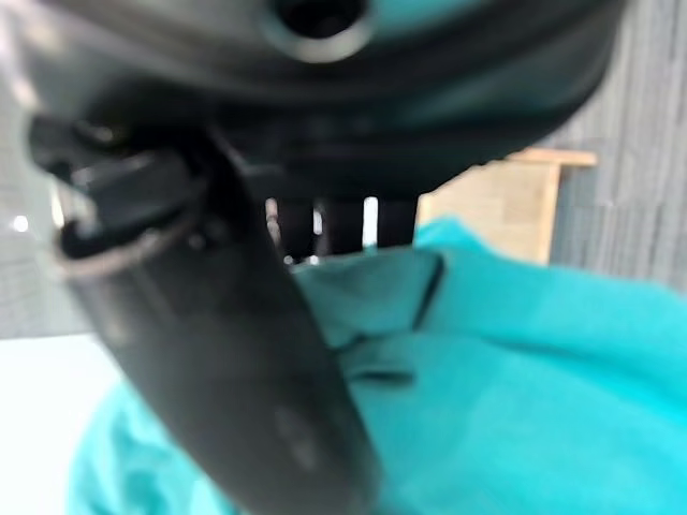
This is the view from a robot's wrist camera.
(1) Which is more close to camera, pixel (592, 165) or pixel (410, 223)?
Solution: Pixel (410, 223) is nearer the lens.
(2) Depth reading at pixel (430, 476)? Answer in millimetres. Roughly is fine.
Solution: About 73 millimetres.
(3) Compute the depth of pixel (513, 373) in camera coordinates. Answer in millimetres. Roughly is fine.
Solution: It's 77 millimetres away.
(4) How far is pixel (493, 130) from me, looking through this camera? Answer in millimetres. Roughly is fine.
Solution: It's roughly 60 millimetres from the lens.
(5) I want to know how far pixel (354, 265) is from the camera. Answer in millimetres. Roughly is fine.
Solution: It's 87 millimetres away.
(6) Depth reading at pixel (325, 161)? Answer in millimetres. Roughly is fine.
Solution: Pixel (325, 161) sits about 62 millimetres away.
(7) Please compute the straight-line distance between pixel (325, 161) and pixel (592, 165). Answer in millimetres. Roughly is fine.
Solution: Straight line: 921 millimetres.
